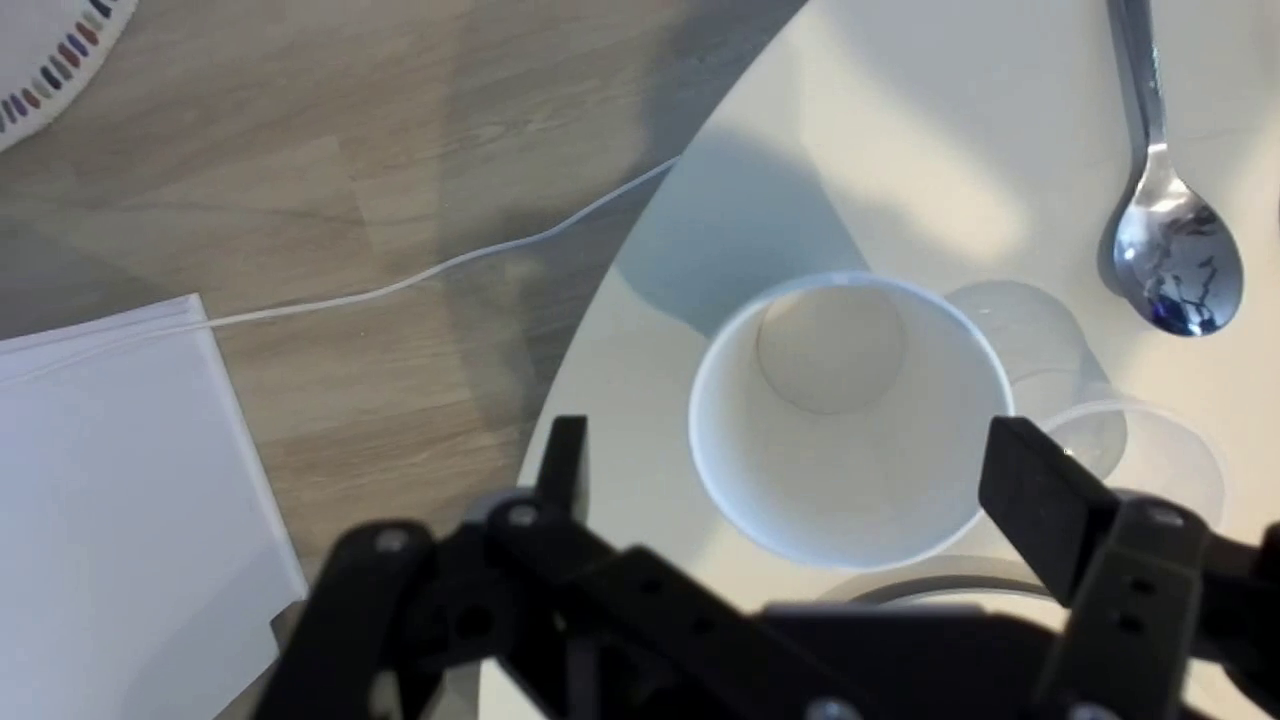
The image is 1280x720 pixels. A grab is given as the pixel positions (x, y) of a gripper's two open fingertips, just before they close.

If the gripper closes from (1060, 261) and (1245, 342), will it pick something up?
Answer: Yes

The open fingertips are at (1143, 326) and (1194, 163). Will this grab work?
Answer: No

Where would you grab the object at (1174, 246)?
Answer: [[1083, 250], [1263, 241]]

